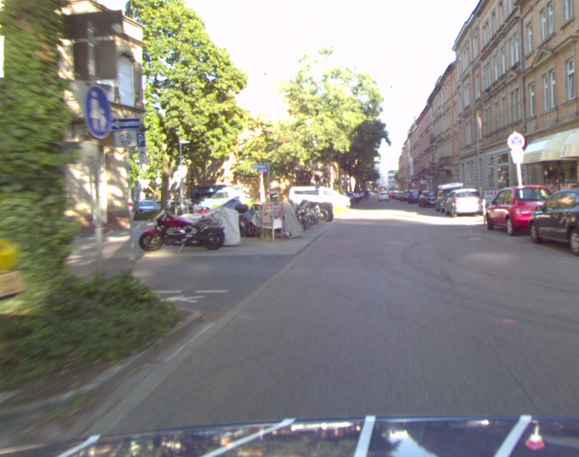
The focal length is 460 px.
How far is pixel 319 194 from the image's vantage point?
3733 cm

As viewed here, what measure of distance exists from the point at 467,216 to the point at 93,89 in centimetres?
2283

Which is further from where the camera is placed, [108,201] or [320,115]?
[320,115]

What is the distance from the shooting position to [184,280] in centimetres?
979

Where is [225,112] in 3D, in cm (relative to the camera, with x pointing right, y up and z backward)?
(-437, 883, -3526)

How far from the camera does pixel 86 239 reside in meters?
5.54

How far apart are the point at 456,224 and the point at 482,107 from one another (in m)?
20.4

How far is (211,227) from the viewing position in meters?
14.2

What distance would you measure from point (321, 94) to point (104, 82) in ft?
123

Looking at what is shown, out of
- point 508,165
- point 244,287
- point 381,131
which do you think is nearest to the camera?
point 244,287

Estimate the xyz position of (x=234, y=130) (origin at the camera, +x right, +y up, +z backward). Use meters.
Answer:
(-3.39, 6.88, -32.47)

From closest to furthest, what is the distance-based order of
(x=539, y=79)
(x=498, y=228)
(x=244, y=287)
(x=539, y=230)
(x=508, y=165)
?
(x=244, y=287)
(x=539, y=230)
(x=498, y=228)
(x=539, y=79)
(x=508, y=165)

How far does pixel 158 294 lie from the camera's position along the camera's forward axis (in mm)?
8438

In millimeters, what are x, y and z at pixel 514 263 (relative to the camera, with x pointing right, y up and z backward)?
(4984, -775, -9459)

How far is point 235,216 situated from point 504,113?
78.0 ft

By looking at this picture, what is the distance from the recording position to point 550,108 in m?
21.3

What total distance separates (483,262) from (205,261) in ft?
22.3

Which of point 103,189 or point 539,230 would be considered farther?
point 103,189

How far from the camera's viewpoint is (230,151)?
53.9 metres

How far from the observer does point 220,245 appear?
13.5 metres

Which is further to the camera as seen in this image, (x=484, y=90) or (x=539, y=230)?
(x=484, y=90)

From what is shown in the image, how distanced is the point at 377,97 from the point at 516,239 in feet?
102

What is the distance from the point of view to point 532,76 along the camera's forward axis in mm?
23616
